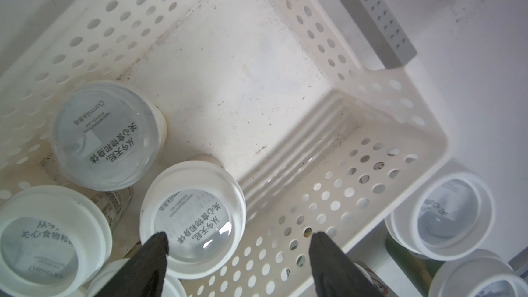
Depth to the white basket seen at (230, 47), please.
Answer:
About 192 mm.
Estimate how far the white basket sits to the left or right of the gripper tips.
Answer:
9 mm left.
